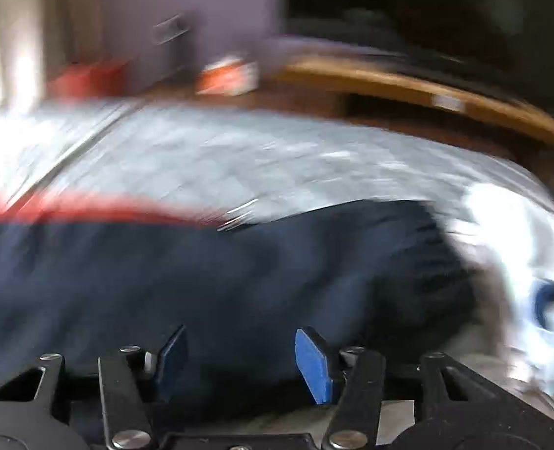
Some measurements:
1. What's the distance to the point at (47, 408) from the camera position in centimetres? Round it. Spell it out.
Six centimetres.
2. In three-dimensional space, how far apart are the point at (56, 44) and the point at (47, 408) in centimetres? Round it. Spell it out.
One hundred forty-two centimetres.
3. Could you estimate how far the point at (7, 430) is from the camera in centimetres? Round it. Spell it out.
Four centimetres.
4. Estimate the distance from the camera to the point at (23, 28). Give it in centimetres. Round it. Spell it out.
Ninety-two centimetres.
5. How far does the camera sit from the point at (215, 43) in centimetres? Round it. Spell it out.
One hundred twenty-eight centimetres.
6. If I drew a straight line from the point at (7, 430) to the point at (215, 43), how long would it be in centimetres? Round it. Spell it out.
One hundred forty-four centimetres.
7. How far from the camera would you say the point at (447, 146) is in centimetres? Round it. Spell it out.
Forty-nine centimetres.
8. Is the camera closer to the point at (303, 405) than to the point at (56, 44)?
Yes.
